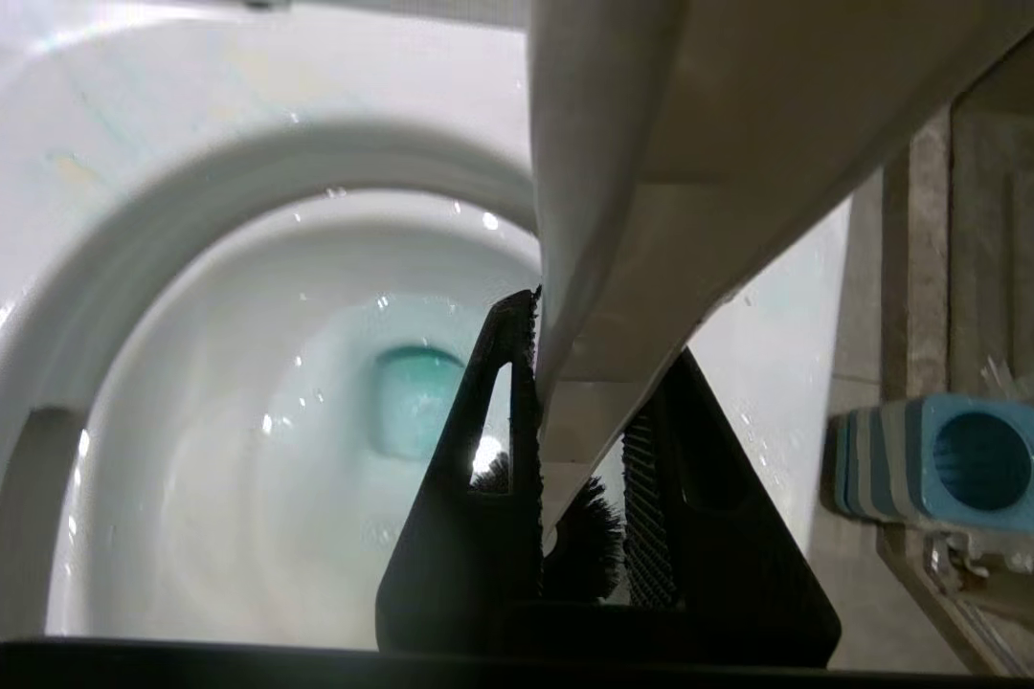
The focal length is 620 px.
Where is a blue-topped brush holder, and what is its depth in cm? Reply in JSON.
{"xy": [963, 463], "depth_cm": 48.8}
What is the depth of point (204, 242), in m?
0.30
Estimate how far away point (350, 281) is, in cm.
36.2
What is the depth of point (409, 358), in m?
0.42
